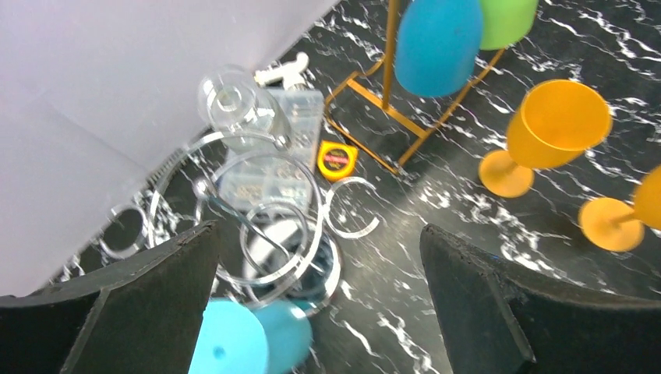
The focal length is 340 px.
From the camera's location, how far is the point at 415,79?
339 millimetres

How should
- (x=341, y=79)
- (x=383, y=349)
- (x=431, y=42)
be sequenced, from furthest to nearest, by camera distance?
(x=341, y=79)
(x=383, y=349)
(x=431, y=42)

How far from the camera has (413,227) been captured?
0.49 m

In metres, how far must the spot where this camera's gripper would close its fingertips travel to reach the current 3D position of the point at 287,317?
0.22

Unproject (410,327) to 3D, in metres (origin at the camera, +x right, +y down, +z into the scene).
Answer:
(0.115, 0.184, 0.449)

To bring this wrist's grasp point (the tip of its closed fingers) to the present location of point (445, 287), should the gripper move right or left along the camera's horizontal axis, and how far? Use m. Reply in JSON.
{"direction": "right", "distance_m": 0.046}

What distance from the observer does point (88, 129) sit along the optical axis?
1.412ft

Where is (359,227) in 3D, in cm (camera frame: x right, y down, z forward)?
(5.2, 5.5, 50.0)

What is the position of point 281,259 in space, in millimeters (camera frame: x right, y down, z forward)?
(-61, 97, 476)

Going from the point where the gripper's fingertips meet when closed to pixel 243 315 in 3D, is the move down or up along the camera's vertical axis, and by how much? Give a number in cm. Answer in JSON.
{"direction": "down", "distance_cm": 7.3}

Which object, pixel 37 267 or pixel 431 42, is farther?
pixel 37 267

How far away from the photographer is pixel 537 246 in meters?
0.46

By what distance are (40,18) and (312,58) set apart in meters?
0.39

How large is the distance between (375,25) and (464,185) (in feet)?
1.11

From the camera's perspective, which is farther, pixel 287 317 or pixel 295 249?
pixel 295 249

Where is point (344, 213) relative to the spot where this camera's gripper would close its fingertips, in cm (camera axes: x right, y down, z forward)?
(3.2, 1.8, 36.0)

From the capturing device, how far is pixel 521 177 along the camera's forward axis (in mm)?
490

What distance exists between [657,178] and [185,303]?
454 millimetres

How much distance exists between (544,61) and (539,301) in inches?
24.51

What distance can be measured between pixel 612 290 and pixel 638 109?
28.1 cm

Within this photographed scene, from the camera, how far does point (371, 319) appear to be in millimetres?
458

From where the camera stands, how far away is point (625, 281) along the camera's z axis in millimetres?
434

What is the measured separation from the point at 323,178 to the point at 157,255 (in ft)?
1.43

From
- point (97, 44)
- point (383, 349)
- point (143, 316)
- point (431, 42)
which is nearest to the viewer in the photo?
point (143, 316)

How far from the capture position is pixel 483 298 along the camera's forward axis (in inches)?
3.63

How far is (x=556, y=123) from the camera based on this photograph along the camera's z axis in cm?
39.1

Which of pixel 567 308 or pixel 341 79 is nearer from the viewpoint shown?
pixel 567 308
